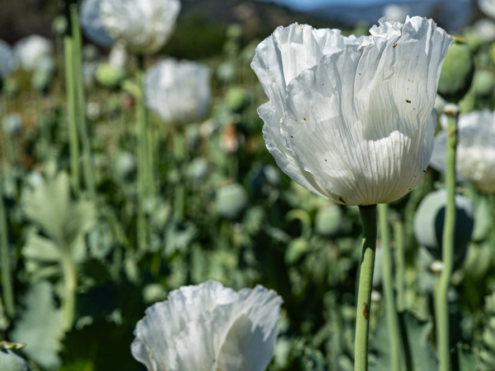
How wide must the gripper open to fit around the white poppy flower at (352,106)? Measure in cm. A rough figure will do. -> 9 cm
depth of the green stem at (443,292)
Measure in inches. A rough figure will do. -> 28 in
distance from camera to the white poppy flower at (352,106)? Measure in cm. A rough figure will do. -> 51 cm
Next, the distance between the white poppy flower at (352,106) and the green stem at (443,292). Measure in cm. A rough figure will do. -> 23 cm
